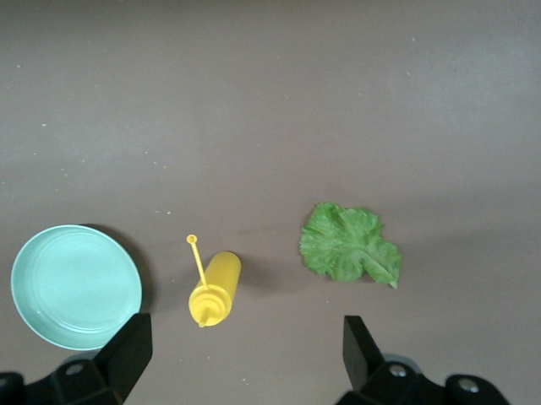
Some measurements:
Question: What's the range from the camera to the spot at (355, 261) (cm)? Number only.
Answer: 47.3

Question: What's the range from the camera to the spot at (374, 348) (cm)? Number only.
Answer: 11.8

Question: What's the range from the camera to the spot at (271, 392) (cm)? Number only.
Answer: 53.1

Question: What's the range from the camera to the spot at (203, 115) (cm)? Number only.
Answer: 47.2

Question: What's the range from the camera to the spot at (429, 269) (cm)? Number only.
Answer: 49.4

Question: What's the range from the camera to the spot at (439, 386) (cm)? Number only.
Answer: 10.4

